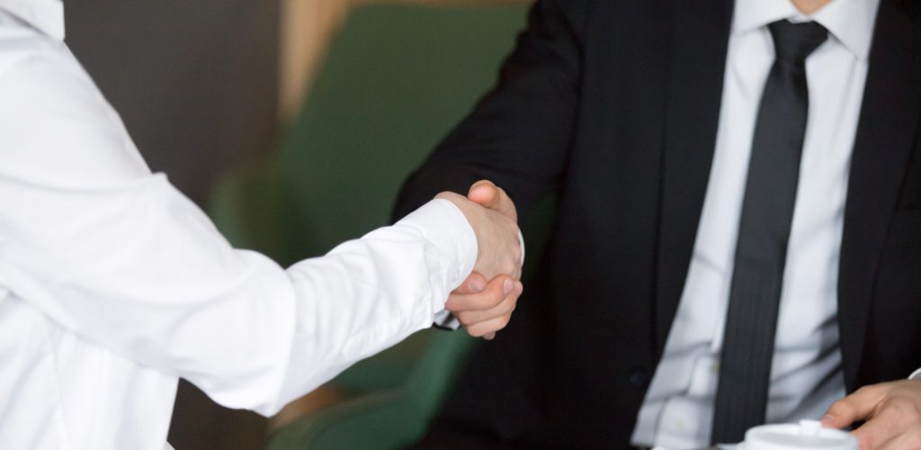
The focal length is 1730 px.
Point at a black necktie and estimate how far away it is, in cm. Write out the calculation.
Pixel: (765, 234)
Opposite edges: (732, 441), (795, 24)
Size in pixels = √((795 − 732)² + (441 − 24)²) = 422 px
Real size ≈ 36.4 cm
Depth = focal length × real size ÷ size in pixels = 1730 × 36.4 ÷ 422 = 149.2 cm
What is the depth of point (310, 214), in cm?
202.1
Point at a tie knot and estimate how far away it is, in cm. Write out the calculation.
Pixel: (796, 40)
Opposite edges: (773, 42), (827, 35)
Size in pixels = √((827 − 773)² + (42 − 35)²) = 54 px
Real size ≈ 4.7 cm
Depth = focal length × real size ÷ size in pixels = 1730 × 4.7 ÷ 54 = 150.6 cm
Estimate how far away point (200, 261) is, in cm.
104.6
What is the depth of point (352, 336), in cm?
111.3
